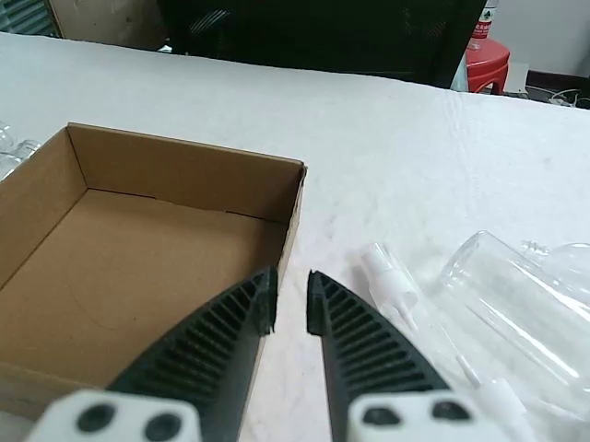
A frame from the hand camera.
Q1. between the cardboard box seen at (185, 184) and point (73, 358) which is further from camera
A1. The cardboard box seen at (185, 184).

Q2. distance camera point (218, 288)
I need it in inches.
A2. 9.6 in.

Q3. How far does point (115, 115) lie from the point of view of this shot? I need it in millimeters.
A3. 365 mm.

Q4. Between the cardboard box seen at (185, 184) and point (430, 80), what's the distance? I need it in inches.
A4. 19.7 in.

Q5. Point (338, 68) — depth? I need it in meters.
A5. 0.605 m.

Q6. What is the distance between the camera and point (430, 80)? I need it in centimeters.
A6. 64.6 cm.

